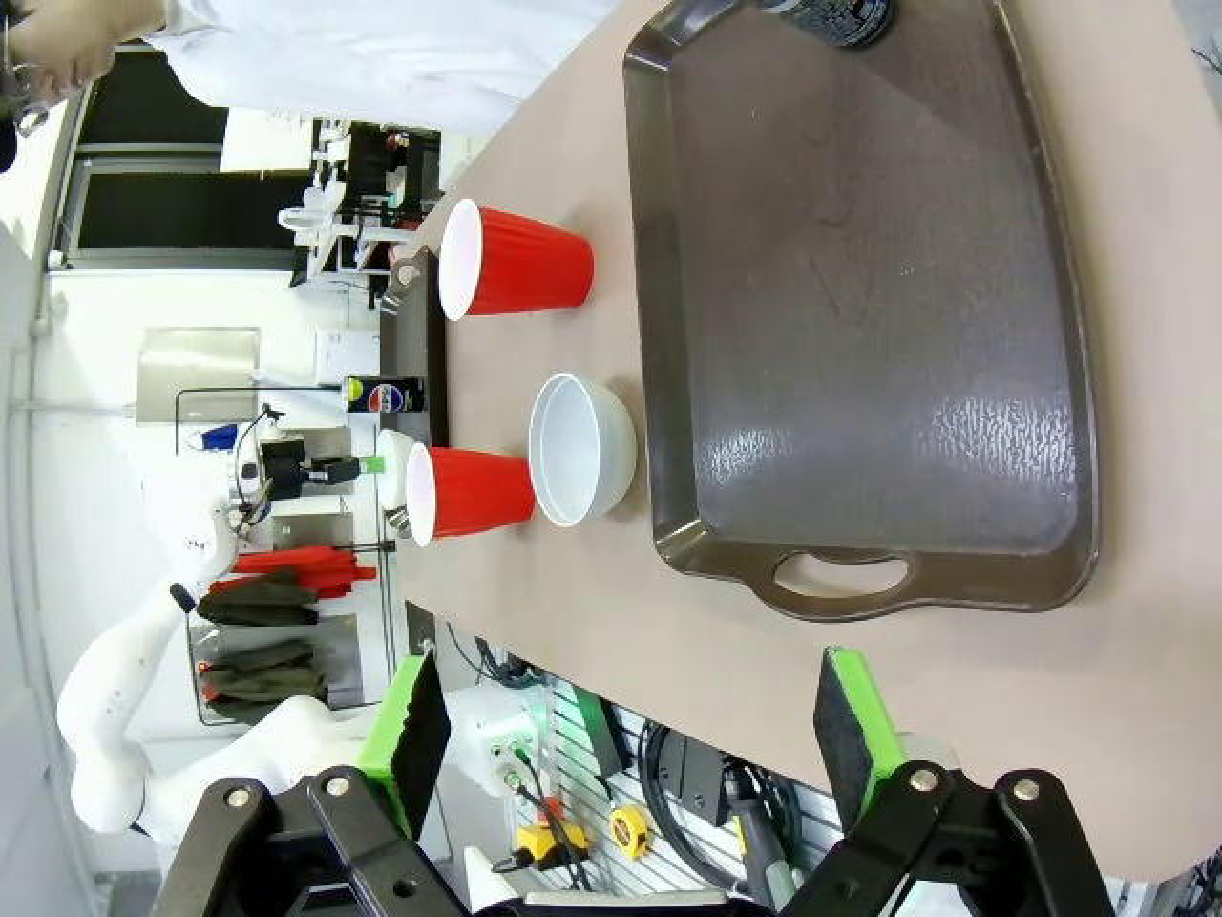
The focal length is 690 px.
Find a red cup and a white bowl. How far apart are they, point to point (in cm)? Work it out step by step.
Red cup: pixel (506, 262), depth ≈ 49.9 cm
White bowl: pixel (566, 457), depth ≈ 55.9 cm
Gap in the image plane ≈ 15.0 cm
Depth gap = 55.9 - 49.9 = 6.0 cm
Distance = √(gap in the image plane² + depth gap²) = √(15.0² + 6.0²) = 16.2 cm
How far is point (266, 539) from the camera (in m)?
3.783
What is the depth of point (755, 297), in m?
0.388
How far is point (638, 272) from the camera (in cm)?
44.7
